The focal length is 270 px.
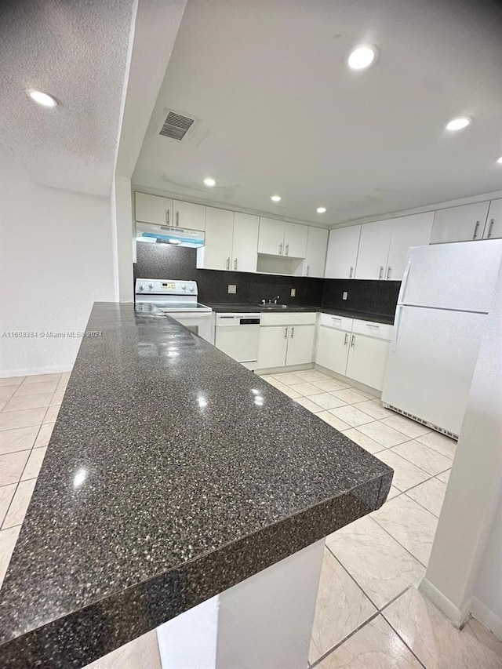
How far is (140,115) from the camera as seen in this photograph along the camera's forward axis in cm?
138

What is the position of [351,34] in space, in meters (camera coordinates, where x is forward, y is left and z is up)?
(1.08, -0.40, 1.20)

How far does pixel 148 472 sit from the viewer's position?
426 mm

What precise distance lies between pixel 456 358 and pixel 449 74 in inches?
76.2

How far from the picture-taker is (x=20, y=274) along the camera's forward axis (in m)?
2.96

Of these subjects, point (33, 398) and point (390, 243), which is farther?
point (390, 243)

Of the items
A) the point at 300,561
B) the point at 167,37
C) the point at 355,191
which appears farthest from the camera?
the point at 355,191

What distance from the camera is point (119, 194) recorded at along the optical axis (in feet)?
7.56

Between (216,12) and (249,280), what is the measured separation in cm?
311

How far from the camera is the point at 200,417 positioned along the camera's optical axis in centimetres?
60

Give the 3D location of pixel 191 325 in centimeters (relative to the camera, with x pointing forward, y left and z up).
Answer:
(313, 69, 11)

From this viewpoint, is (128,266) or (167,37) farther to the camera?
(128,266)

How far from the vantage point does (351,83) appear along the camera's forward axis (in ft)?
4.35

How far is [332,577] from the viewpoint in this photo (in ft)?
4.05

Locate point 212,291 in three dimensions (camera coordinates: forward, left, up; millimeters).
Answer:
(3844, 541, 613)

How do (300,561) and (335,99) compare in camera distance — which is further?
(335,99)

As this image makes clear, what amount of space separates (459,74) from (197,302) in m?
3.06

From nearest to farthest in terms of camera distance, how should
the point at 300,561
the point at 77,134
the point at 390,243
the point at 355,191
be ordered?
the point at 300,561
the point at 77,134
the point at 355,191
the point at 390,243

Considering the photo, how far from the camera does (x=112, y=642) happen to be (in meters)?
0.27

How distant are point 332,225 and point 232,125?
286 cm

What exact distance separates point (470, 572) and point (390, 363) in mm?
1999

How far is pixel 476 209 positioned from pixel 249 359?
288 centimetres

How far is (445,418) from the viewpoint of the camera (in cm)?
239
